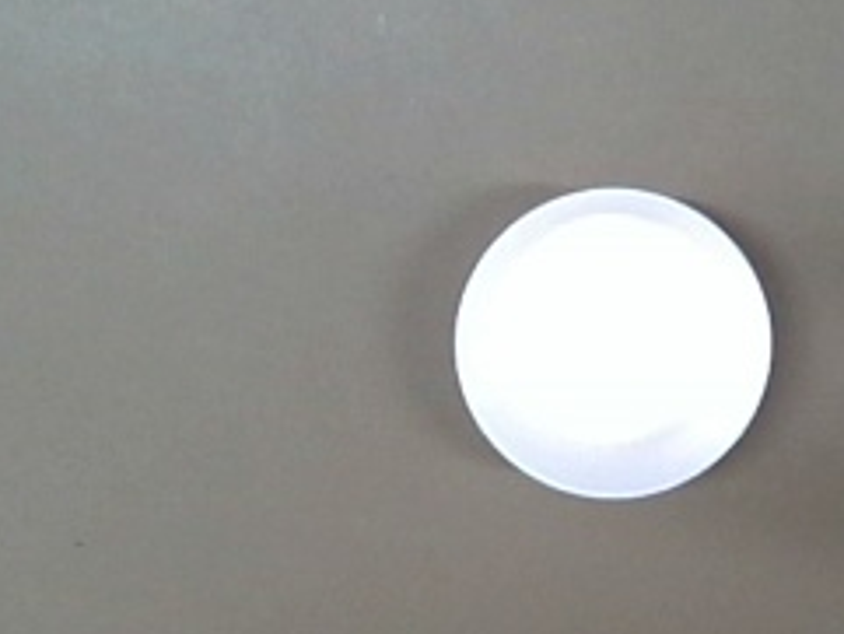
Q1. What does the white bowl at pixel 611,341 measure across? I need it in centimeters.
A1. 12.8 centimeters.

